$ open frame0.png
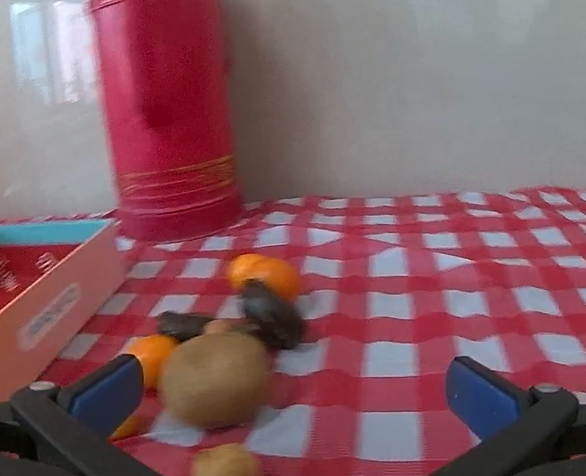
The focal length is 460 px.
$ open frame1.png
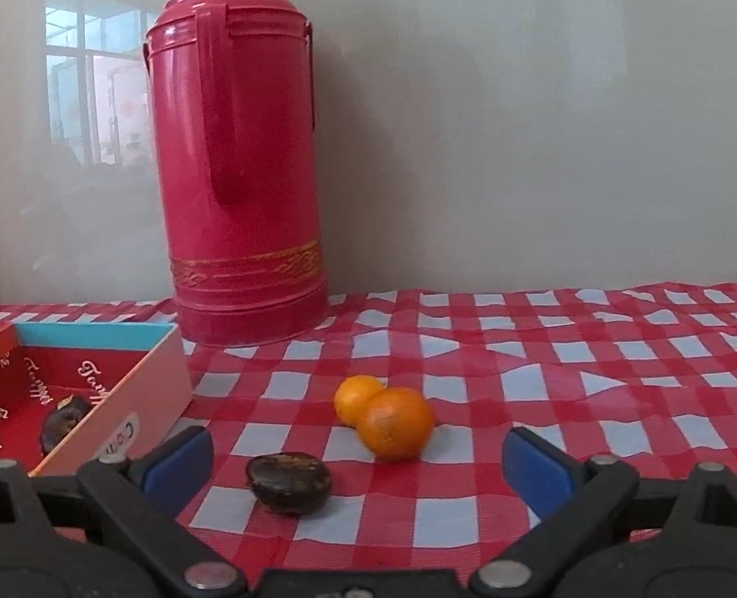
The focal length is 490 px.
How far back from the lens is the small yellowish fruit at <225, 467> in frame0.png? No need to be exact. 18 centimeters
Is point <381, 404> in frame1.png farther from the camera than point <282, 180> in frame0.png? no
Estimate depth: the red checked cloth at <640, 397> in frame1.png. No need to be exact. 29 centimeters
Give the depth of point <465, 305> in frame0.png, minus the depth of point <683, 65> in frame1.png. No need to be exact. -12 centimeters
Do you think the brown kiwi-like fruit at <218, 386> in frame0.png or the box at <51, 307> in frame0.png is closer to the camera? the brown kiwi-like fruit
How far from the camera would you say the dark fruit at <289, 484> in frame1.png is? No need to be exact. 21 centimeters
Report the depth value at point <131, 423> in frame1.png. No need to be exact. 25 centimeters
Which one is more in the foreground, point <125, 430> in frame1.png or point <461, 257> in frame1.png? point <125, 430> in frame1.png
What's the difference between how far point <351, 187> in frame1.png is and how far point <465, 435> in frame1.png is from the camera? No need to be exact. 24 centimeters
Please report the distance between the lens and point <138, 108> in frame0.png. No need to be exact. 43 centimeters
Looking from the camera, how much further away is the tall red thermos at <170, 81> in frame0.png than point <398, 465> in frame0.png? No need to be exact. 24 centimeters
